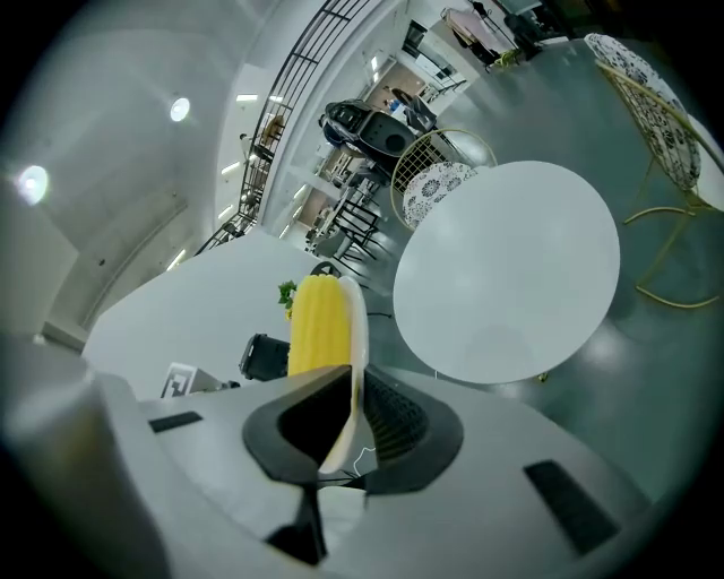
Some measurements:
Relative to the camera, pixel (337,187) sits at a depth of 4.53 meters.
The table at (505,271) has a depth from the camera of 0.24 meters.
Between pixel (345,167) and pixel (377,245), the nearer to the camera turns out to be pixel (377,245).
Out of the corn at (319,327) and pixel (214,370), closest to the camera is the corn at (319,327).
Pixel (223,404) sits 0.05 meters from the camera.
